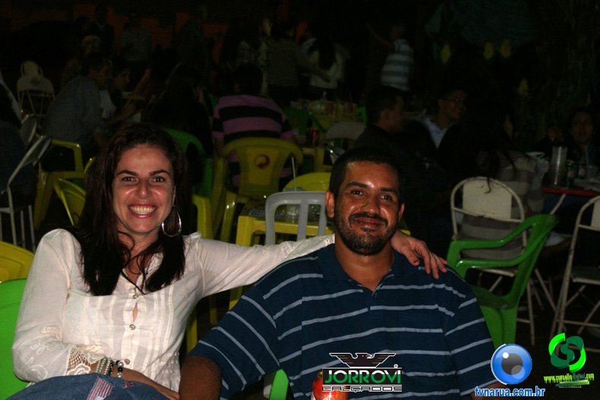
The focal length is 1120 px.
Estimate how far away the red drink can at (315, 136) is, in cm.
715.0
